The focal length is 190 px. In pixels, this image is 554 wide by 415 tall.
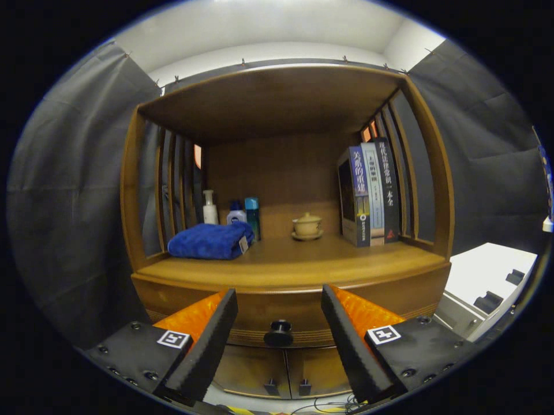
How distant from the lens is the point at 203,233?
405mm

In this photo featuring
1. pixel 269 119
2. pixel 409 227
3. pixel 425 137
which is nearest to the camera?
pixel 425 137

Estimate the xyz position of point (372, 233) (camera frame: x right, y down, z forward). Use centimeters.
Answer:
(20.6, 6.3, 36.9)

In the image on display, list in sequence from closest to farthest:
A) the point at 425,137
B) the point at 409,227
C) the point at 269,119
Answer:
the point at 425,137
the point at 409,227
the point at 269,119

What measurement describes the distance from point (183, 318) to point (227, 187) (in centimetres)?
58.6

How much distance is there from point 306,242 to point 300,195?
19.2 cm

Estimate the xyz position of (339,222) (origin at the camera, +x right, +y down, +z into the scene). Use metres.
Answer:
(0.202, 0.053, 0.585)

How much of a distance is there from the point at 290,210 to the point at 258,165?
0.207 metres

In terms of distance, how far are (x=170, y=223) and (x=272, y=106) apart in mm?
417

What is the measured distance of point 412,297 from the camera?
7.80 inches

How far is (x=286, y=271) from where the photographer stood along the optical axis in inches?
11.37

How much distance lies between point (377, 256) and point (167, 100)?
1.809 feet

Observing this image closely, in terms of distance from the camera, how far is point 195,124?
1.447 feet

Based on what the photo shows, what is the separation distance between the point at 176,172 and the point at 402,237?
60.8 cm

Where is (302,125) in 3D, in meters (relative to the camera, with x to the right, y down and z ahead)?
(0.075, -0.288, 0.523)

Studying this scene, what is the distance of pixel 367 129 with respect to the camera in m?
0.500

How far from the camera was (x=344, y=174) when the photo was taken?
45.6 cm

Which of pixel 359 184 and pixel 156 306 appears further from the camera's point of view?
pixel 359 184

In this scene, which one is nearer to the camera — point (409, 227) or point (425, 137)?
point (425, 137)

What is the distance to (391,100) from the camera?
1.009ft

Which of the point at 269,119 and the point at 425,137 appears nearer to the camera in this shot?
the point at 425,137

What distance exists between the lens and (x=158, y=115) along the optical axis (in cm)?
33.7

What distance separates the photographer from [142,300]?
0.257 meters
